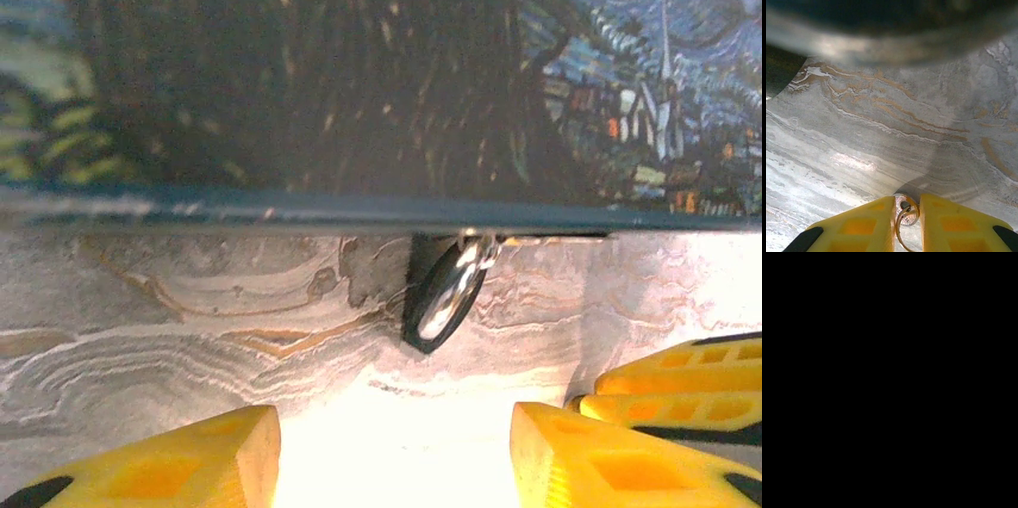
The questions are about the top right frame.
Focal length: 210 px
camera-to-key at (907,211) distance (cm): 10.0
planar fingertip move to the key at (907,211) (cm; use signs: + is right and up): -0.1, -0.9
